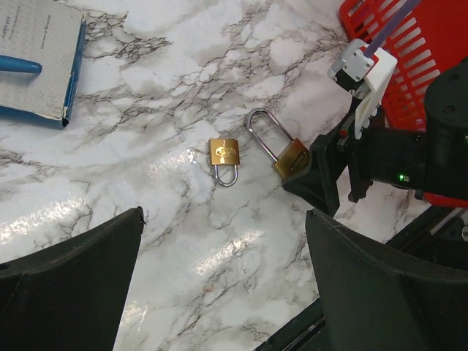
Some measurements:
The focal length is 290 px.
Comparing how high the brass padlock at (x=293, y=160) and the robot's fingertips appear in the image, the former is higher.
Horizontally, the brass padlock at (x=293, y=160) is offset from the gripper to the right.
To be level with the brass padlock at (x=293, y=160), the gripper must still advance 0.182 metres.
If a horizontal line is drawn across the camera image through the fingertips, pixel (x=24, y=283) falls below it.
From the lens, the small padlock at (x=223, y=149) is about 0.343 metres away.
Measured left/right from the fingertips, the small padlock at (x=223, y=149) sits 0.009 metres to the left.
